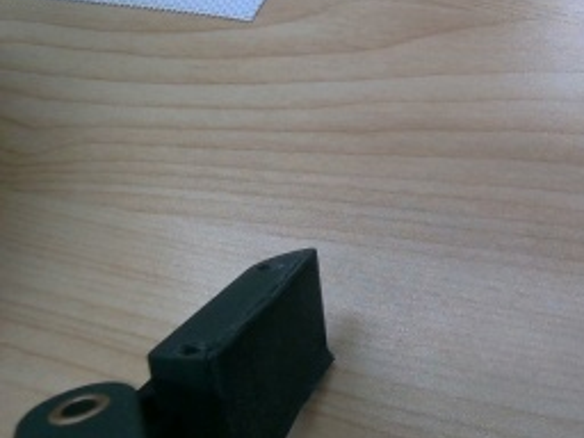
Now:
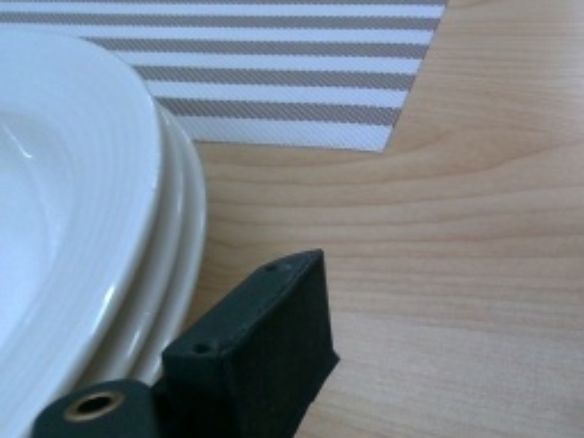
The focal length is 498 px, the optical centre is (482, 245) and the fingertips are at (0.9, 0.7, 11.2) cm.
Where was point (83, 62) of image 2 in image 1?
out of view
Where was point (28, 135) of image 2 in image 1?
out of view
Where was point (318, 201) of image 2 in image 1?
[157, 77]
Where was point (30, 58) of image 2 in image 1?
out of view
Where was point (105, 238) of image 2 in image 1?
out of view
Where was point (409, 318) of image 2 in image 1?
[255, 225]
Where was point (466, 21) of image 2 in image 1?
out of view
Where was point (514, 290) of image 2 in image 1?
[394, 196]
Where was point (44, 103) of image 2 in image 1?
out of view
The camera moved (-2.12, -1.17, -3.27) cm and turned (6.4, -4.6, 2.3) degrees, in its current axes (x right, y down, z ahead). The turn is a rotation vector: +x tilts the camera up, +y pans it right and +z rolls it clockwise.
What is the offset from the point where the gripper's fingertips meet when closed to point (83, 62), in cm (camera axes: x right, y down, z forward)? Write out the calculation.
Same point in image 1: out of view, so can't triangulate
Depth ≈ 15.2 cm
Right of the camera ≈ -12.3 cm
Down from the camera ≈ -5.7 cm
From the fingertips = (right, down, depth) - fingertips = (-12.3, -5.7, 15.2) - (0.9, 0.7, 11.2) = (-13.2, -6.4, 4.0) cm
Between the fingers? no
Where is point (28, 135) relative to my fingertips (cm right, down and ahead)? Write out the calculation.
Same point in image 1: out of view, so can't triangulate
Depth ≈ 15.2 cm
Right of the camera = (x - centre x) × depth / focal length = (28 - 482) × 15.2 / 498 = -13.9 cm
Down from the camera = (y - centre y) × depth / focal length = (135 - 245) × 15.2 / 498 = -3.4 cm
From the fingertips = (right, down, depth) - fingertips = (-13.9, -3.4, 15.2) - (0.9, 0.7, 11.2) = (-14.8, -4.1, 4.0) cm
Between the fingers? no
